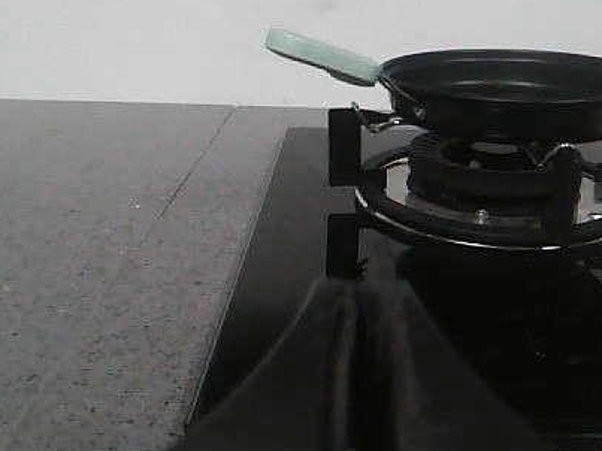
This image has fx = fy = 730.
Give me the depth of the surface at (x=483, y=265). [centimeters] 38.2 cm.
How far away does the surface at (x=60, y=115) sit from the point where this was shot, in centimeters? 69.6 cm.
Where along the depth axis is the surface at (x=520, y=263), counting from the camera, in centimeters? 38.3 cm.
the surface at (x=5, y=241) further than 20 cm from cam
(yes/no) Yes.
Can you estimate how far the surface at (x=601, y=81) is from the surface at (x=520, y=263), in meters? 0.145 m.
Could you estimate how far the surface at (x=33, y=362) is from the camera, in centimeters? 31.2 cm.
